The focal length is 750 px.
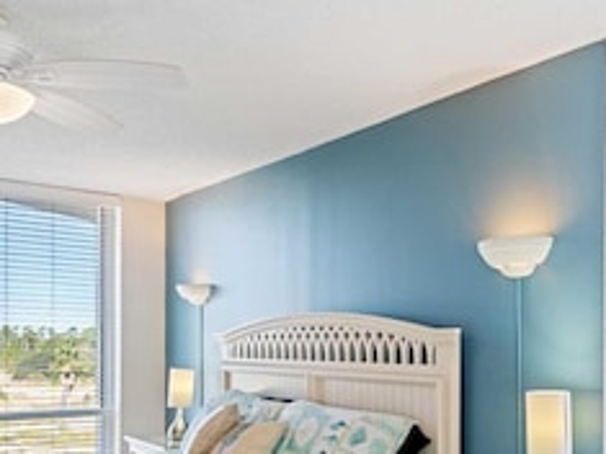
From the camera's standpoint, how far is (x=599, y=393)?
8.73ft

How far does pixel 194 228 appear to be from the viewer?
18.9 ft

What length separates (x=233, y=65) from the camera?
3291 mm

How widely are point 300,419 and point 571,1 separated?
214cm

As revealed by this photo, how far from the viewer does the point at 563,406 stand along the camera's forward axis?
99.0 inches

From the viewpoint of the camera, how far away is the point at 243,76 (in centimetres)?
340

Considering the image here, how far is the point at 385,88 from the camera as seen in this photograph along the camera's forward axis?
11.5 ft

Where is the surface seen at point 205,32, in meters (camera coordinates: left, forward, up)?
(0.33, 2.97, 0.68)

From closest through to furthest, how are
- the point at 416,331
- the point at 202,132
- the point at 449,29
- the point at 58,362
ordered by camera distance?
the point at 449,29
the point at 416,331
the point at 202,132
the point at 58,362

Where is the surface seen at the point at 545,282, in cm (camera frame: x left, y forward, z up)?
(-99, 294, -23)

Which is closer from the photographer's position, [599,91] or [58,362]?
[599,91]

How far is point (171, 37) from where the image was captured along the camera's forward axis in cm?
303

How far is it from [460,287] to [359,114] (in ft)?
3.50

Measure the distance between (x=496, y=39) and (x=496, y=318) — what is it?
1118 mm

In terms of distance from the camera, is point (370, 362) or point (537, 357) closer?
point (537, 357)

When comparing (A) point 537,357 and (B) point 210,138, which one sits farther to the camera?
(B) point 210,138

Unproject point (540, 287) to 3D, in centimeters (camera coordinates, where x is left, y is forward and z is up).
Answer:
(-97, 296, -25)

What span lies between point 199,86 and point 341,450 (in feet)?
5.64

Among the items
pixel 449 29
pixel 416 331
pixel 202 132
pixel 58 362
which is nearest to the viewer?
pixel 449 29

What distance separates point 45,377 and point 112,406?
20.2 inches

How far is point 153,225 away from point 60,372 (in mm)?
1305

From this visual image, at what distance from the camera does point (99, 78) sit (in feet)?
8.78

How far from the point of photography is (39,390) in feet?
18.2
